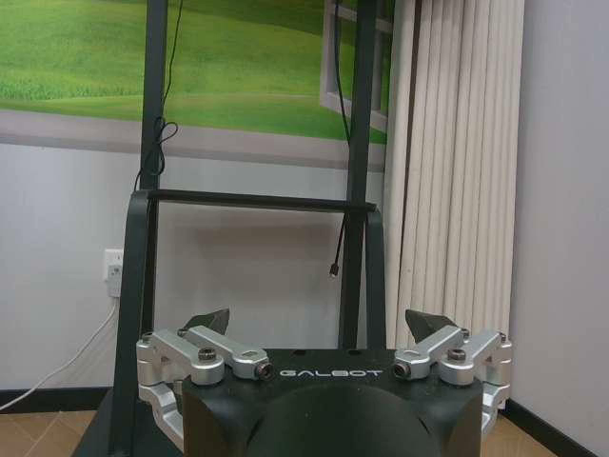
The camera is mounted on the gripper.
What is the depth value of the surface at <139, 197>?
757 mm, roughly.
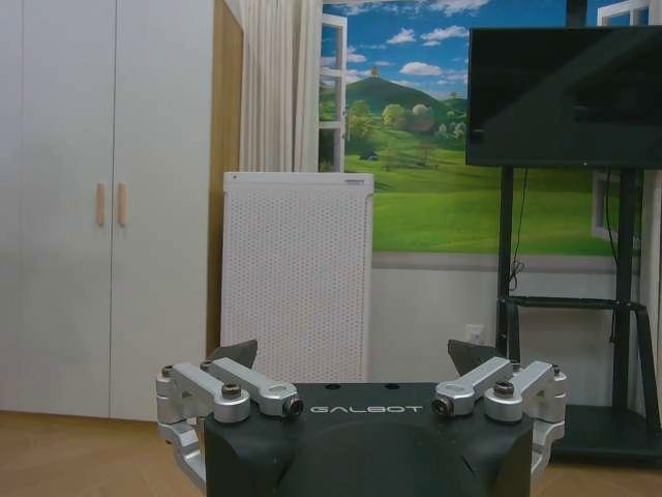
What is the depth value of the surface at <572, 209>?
1866 mm, roughly.
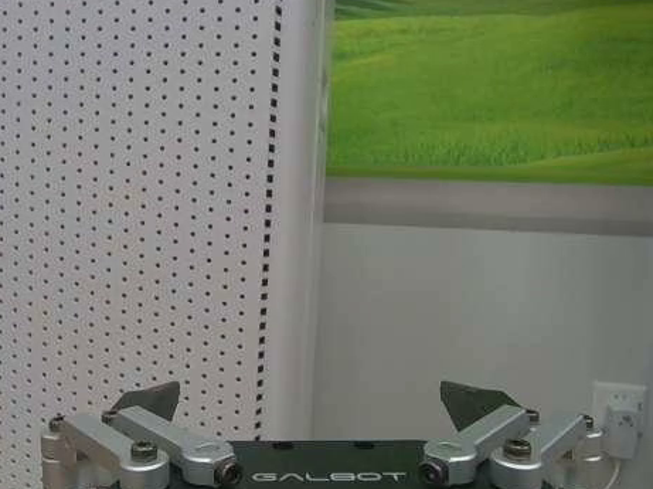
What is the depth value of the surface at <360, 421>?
1044 mm, roughly.
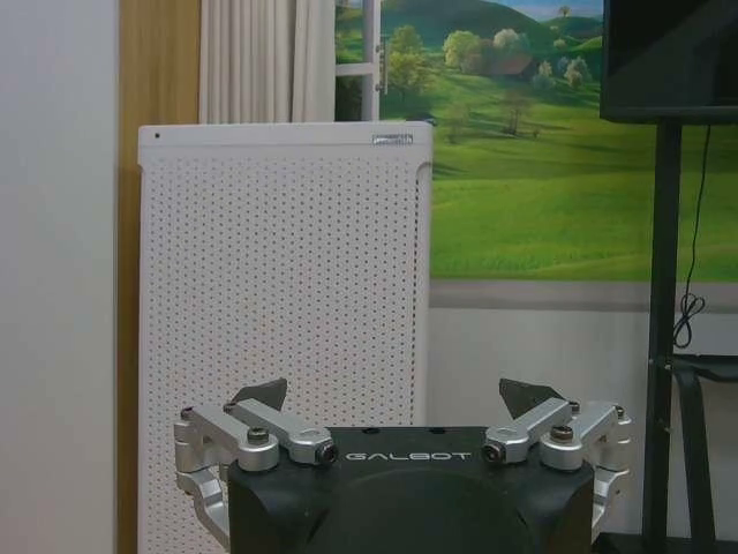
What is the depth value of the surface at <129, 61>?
919 mm, roughly.
